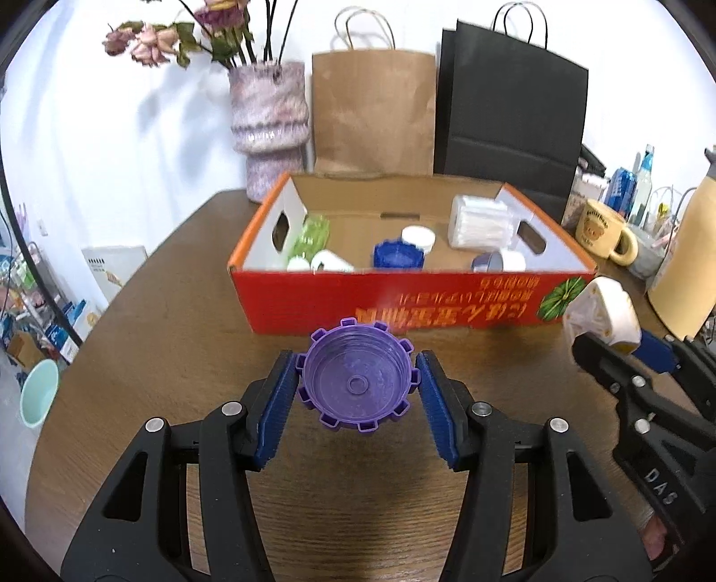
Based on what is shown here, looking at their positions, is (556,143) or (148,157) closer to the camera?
(556,143)

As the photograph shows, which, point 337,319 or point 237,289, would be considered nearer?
point 237,289

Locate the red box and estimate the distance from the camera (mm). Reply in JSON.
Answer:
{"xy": [403, 305], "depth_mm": 200}

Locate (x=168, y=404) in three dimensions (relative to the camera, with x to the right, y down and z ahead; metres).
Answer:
(-0.144, 0.093, 0.161)

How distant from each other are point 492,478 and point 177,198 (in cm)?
72.2

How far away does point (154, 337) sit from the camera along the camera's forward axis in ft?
0.687

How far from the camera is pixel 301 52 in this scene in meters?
0.352

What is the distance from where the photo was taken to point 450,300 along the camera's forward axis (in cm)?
19.9

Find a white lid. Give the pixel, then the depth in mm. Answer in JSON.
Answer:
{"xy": [419, 237], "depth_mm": 319}

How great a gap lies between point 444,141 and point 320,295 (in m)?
0.324

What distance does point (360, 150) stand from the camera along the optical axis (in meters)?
0.413

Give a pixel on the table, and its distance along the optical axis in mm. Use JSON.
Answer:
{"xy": [179, 278], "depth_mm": 280}

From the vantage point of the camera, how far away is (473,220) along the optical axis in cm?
30.0

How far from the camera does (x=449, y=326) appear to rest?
222 mm

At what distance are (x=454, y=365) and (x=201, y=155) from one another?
59.9 cm

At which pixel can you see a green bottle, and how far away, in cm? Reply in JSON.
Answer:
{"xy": [313, 235], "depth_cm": 29.5}

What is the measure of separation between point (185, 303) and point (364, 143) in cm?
35.0

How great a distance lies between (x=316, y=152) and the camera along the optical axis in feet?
1.436

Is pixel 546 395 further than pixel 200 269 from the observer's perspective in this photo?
No

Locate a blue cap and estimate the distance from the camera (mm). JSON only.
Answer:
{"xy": [397, 255], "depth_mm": 286}

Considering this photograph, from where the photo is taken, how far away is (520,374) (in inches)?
7.48

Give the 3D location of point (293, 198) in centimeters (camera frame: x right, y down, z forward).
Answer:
(-8.3, -11.2, 34.2)
